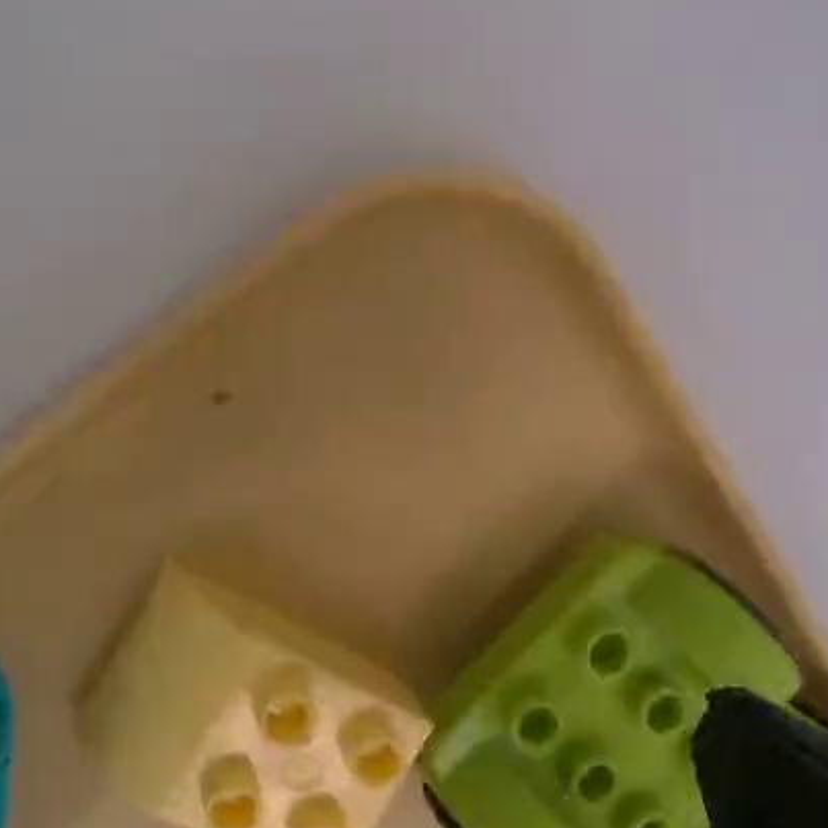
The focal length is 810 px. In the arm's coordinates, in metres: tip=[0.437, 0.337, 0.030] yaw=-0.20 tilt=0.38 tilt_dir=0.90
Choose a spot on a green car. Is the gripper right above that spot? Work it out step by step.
Green car: pixel (600, 716)
Spot straight below the gripper: (277, 644)
Gap right in the picture ≈ 0.054 m
Gap up in the picture ≈ -0.016 m
Picture right, in the arm's axes = (cos(yaw), sin(yaw)) = (cos(-0.20), sin(-0.20)) = (0.980, -0.199)
Picture up, in the arm's axes = (-sin(yaw), cos(yaw)) = (0.199, 0.980)
Move = gap right × picture right + gap up × picture up = 0.054 × (0.980, -0.199) + (-0.016) × (0.199, 0.980) = (0.050, -0.026) m
Goal = tip + move = (0.437, 0.337) + (0.050, -0.026) = (0.487, 0.311) m
Distance to move = √(0.050² + (-0.026)²) = 0.056 m
Lined up (within 0.02 m)? 0.056 ≥ 0.02, so no
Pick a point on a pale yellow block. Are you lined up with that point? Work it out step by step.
Pale yellow block: pixel (253, 726)
Spot straight below the gripper: (277, 644)
Gap right in the picture ≈ -0.004 m
Gap up in the picture ≈ -0.012 m
Picture right, in the arm's axes = (cos(yaw), sin(yaw)) = (cos(-0.20), sin(-0.20)) = (0.980, -0.199)
Picture up, in the arm's axes = (-sin(yaw), cos(yaw)) = (0.199, 0.980)
Move = gap right × picture right + gap up × picture up = -0.004 × (0.980, -0.199) + (-0.012) × (0.199, 0.980) = (-0.006, -0.011) m
Goal = tip + move = (0.437, 0.337) + (-0.006, -0.011) = (0.431, 0.326) m
Distance to move = √((-0.006)² + (-0.011)²) = 0.013 m
Lined up (within 0.02 m)? 0.013 < 0.02, so yes
